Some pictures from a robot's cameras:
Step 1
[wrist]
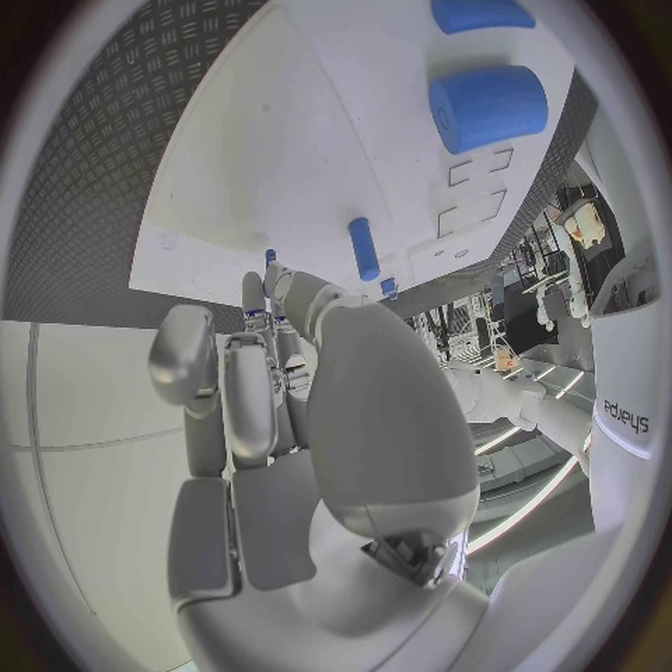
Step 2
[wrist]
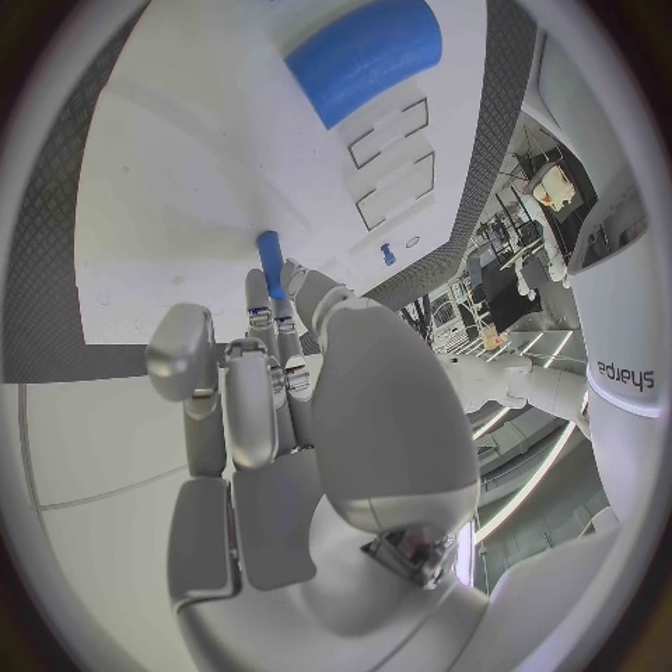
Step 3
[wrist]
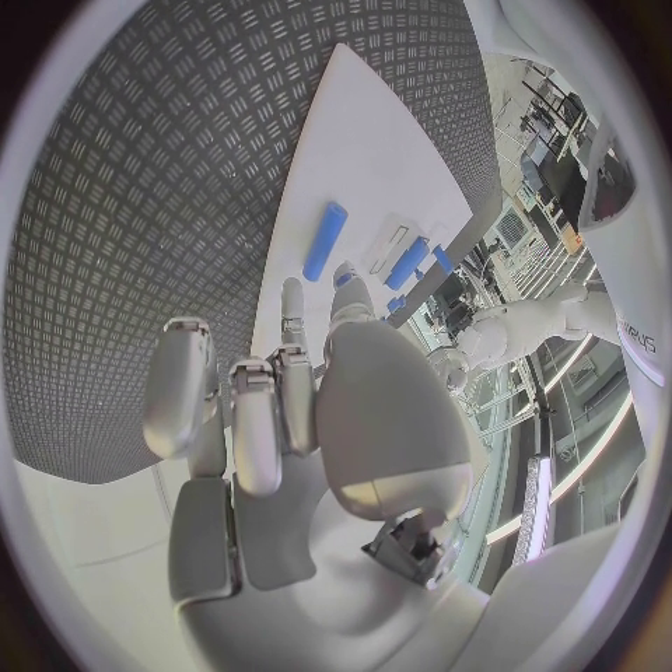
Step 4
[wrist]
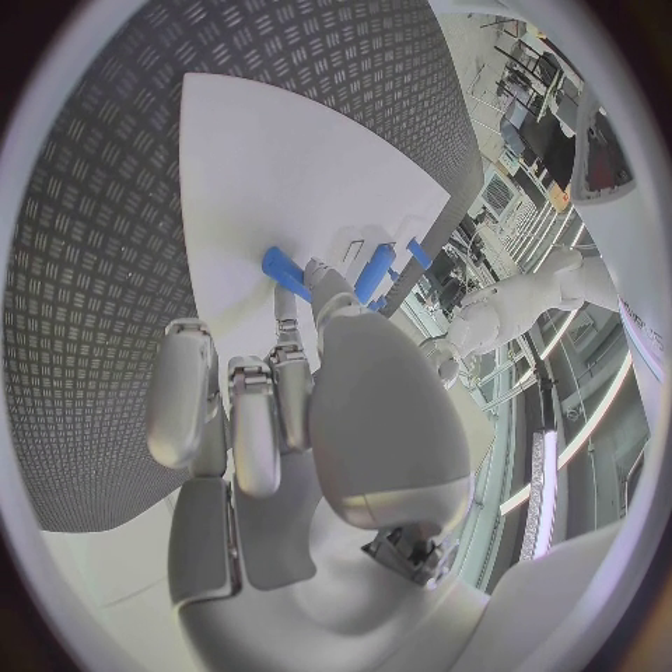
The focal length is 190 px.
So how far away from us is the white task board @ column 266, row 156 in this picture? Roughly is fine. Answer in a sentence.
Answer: I'd say 7 centimetres.
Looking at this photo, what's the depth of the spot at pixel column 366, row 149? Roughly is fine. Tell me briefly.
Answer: 10 centimetres from the camera.
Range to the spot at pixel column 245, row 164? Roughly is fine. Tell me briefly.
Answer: 7 centimetres, roughly.
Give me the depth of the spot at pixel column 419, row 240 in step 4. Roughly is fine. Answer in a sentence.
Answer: Its depth is about 30 centimetres.
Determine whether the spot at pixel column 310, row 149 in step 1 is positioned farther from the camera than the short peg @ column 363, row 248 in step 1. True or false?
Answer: false
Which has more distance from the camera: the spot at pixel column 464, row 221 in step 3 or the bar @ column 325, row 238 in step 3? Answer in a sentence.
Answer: The spot at pixel column 464, row 221 in step 3 is the farther one.
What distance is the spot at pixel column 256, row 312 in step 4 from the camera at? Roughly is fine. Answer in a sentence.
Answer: Its depth is about 14 centimetres.
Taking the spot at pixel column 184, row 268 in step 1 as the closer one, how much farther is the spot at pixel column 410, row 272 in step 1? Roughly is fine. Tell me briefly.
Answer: 13 centimetres.
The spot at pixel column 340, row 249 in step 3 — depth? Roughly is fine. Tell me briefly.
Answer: Roughly 16 centimetres from the viewpoint.
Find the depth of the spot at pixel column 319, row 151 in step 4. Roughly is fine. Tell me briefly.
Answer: Around 8 centimetres.
